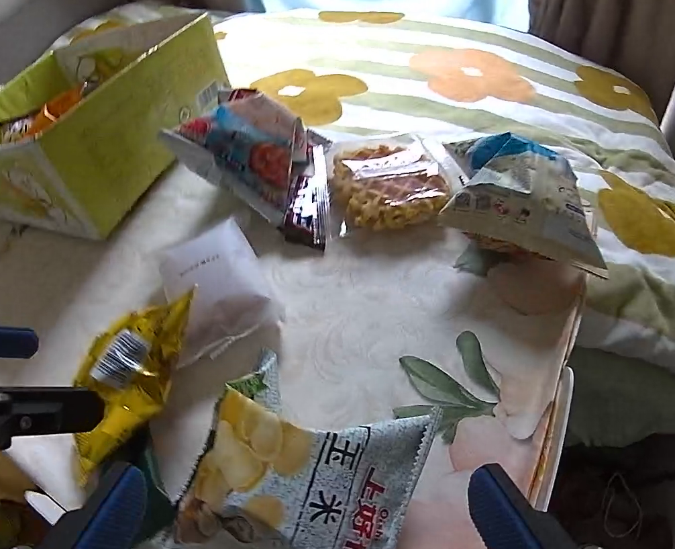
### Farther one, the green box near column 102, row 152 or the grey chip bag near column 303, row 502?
The green box is farther.

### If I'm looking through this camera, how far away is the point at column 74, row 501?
I'd say 19.6 cm.

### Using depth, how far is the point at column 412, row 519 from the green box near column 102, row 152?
Close to 35.2 cm.

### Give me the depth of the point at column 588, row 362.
Maybe 45.8 cm.

